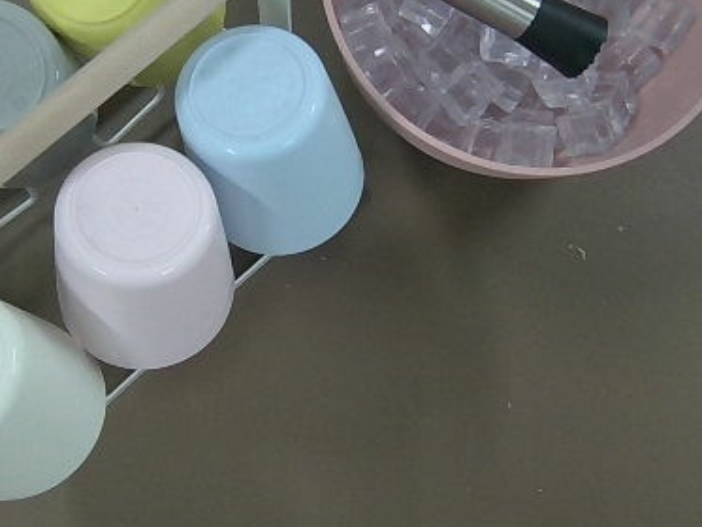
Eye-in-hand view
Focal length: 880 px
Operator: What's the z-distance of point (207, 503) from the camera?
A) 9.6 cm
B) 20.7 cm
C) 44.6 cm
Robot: C
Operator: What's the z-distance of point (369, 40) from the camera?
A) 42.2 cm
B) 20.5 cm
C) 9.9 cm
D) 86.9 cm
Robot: A
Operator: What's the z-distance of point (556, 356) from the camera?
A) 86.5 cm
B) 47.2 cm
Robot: B
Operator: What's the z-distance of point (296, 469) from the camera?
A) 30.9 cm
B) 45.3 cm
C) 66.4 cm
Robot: B
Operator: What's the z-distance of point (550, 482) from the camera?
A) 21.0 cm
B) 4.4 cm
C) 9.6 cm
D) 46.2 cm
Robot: D
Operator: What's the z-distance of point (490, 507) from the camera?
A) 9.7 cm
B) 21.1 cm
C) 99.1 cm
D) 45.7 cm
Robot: D
